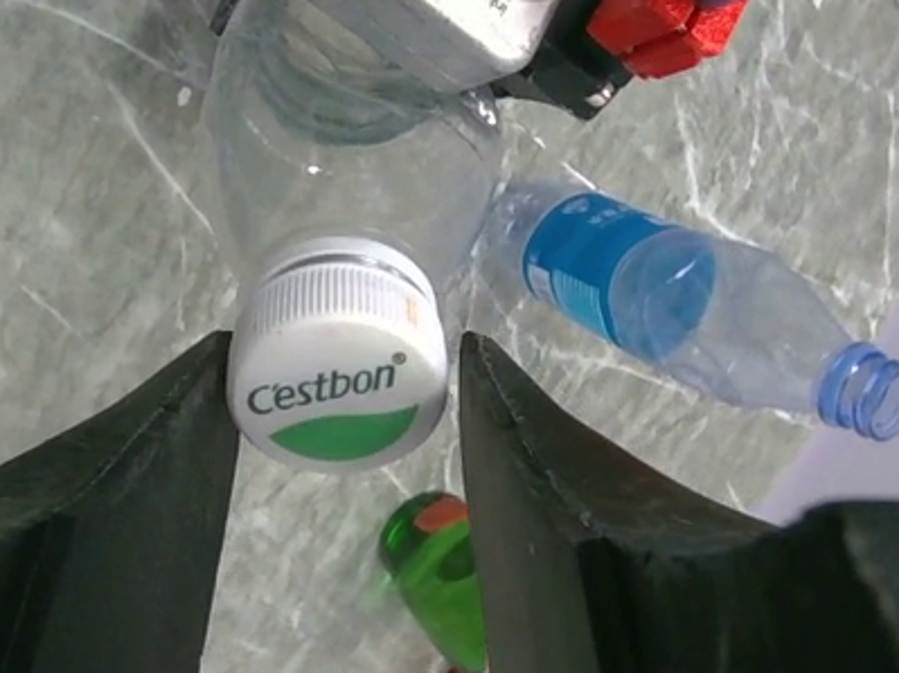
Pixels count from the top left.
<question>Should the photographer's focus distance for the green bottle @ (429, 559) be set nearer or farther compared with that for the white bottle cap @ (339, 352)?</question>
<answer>farther</answer>
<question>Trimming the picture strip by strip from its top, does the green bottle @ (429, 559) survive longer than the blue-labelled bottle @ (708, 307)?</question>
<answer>yes</answer>
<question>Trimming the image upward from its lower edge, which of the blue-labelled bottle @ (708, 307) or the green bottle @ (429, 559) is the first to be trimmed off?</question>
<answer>the green bottle</answer>
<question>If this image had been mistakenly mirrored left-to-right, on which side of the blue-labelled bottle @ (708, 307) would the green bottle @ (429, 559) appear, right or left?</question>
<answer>right</answer>
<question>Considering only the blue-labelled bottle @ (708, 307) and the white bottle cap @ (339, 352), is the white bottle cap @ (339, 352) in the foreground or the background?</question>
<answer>the foreground</answer>
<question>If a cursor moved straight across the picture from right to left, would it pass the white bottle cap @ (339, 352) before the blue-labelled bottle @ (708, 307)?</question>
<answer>no</answer>
